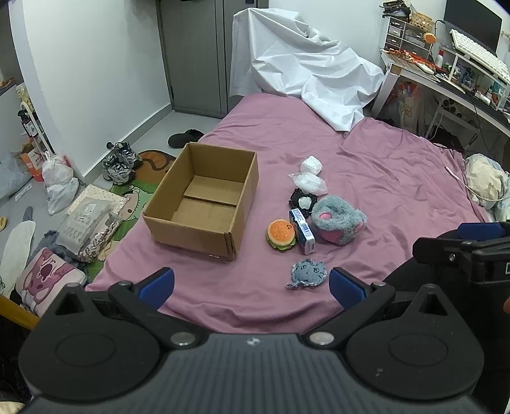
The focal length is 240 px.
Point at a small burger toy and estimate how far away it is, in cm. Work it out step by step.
Location: (280, 236)
Endpoints: (275, 220), (285, 250)
Size in pixels = sqrt((285 - 275)^2 + (250 - 220)^2) = 32 px
True size ≈ 6.0 cm
Depth = focal length * true size / size in pixels = 240 * 6.0 / 32 = 45.0 cm
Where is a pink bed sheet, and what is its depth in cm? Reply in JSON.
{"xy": [390, 173], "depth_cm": 53.7}
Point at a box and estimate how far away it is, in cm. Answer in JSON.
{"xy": [199, 207], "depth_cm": 48.5}
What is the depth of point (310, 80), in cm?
79.5
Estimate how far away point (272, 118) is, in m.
0.704
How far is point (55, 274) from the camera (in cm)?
71.5
